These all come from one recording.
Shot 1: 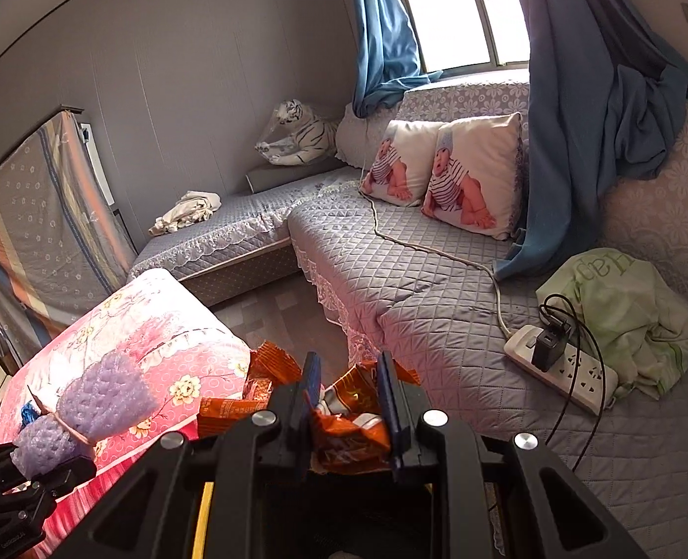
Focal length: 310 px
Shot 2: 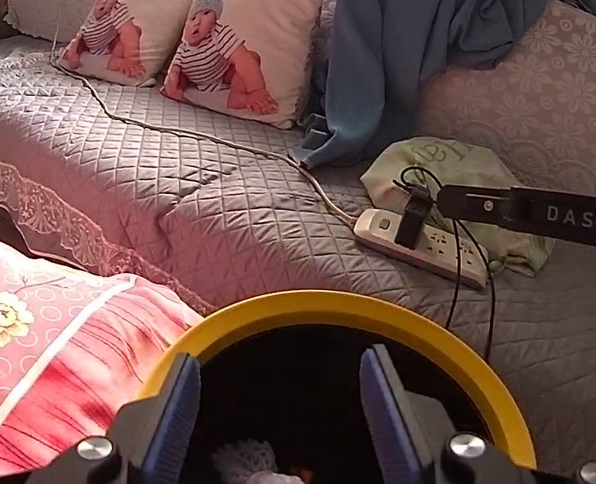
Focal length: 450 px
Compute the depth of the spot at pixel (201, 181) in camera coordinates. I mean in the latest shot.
The depth is 72 cm.
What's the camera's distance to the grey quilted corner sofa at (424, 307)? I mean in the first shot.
I'd say 59 cm.
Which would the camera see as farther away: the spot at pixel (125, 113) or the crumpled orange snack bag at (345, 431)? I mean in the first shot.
That would be the spot at pixel (125, 113).
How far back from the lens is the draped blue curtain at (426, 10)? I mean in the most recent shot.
The draped blue curtain at (426, 10) sits about 89 cm away.
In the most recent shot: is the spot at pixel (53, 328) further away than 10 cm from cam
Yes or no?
yes
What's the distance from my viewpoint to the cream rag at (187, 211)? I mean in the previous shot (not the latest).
Approximately 176 cm.
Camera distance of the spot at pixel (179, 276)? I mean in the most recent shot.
Estimated at 67 cm.
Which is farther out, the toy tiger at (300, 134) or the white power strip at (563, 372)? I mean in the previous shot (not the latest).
The toy tiger is the farther one.
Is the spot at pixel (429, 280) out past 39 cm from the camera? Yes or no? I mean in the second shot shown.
yes
